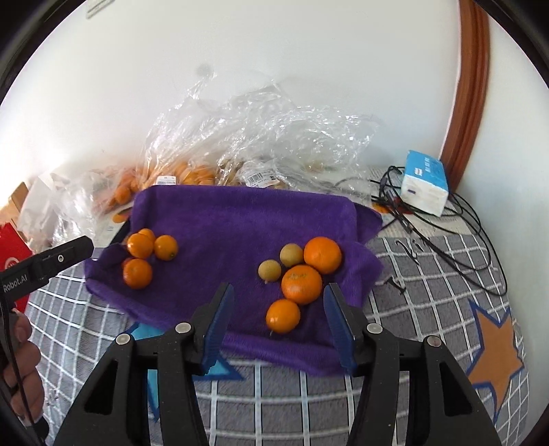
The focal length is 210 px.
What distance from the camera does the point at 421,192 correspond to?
0.971ft

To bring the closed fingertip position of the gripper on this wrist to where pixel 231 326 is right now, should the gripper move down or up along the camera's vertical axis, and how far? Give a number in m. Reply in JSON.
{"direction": "down", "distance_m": 0.058}

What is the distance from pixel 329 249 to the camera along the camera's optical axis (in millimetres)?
217

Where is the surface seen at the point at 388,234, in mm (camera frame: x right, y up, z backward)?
(160, -1, -279)

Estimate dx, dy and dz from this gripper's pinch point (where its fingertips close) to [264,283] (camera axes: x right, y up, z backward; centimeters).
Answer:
(-1.7, -1.9, -10.0)

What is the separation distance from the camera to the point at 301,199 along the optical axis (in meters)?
0.289

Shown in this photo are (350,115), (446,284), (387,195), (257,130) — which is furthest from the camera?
(257,130)

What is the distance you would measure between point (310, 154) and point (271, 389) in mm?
347

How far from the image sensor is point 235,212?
31.1 centimetres

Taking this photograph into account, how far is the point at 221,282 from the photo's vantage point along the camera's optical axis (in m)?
0.233

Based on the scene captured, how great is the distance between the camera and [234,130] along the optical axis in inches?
13.52

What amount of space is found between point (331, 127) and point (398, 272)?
0.226 m

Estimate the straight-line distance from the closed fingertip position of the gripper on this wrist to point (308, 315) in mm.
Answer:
89

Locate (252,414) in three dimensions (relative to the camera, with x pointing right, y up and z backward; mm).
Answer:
(-24, -164, -138)

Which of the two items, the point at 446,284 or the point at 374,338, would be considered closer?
the point at 374,338

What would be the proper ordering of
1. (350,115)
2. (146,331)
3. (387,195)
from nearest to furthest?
(146,331) < (350,115) < (387,195)

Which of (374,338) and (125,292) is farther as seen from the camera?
(125,292)

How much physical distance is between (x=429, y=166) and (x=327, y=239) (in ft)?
0.932

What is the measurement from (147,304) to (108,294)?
5.4cm

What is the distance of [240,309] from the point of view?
0.211m

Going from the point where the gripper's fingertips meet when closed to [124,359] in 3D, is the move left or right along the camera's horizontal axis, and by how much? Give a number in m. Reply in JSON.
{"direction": "left", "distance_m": 0.056}

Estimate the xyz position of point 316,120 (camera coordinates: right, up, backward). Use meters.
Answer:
(0.059, 0.173, -0.288)

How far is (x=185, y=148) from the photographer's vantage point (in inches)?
13.75

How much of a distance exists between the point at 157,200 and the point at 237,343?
0.277 m

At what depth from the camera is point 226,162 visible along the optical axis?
347mm

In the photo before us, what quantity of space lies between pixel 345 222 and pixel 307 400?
20.8cm

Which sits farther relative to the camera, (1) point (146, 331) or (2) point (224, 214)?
(2) point (224, 214)
